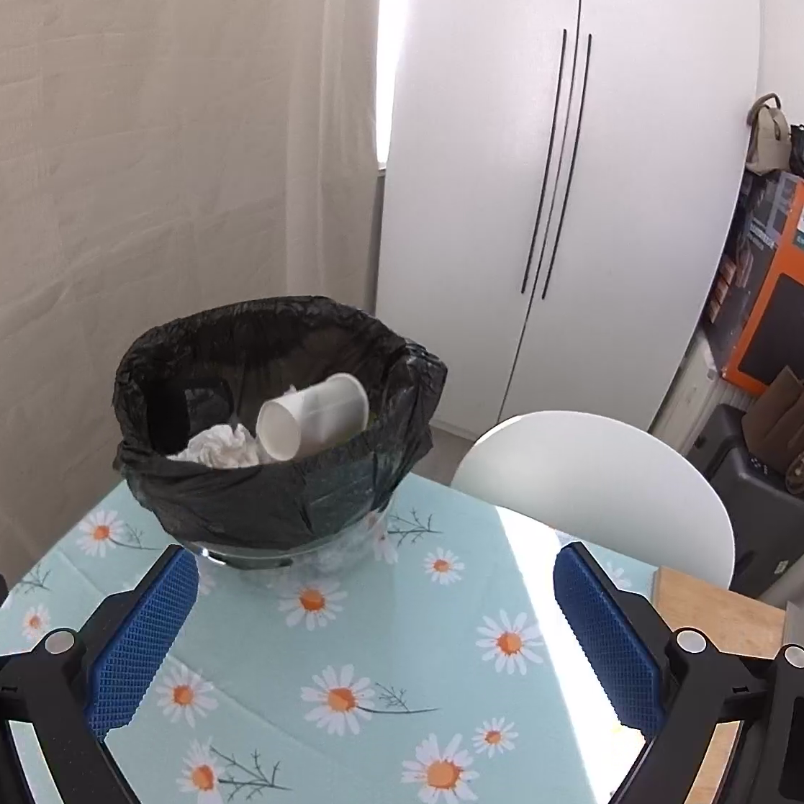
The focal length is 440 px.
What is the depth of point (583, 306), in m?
1.120
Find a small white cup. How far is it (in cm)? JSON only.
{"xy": [304, 422], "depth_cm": 36.3}
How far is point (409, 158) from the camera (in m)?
1.102
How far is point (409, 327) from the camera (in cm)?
144.9
